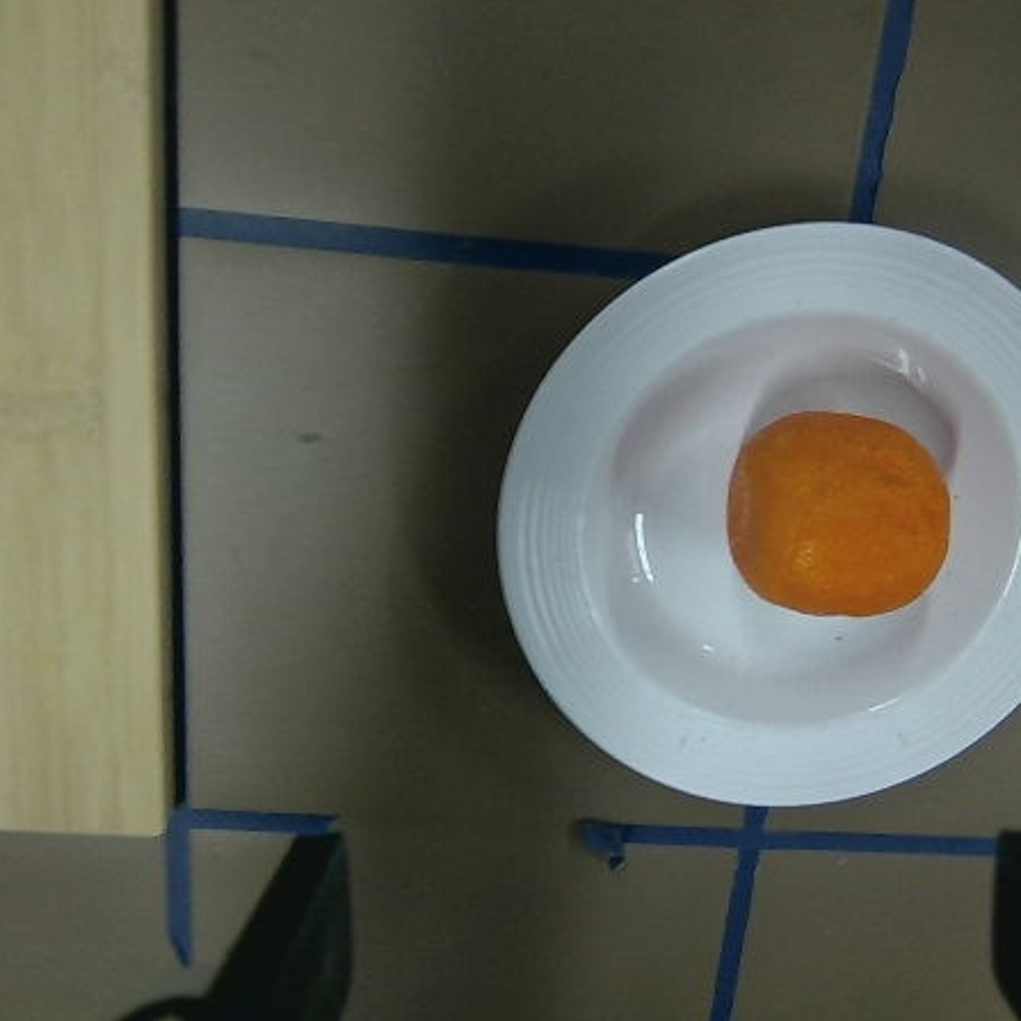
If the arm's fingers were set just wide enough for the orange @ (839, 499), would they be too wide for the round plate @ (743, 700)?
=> No
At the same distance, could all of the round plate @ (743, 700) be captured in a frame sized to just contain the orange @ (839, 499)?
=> No
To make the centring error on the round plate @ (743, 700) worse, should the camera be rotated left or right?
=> Left
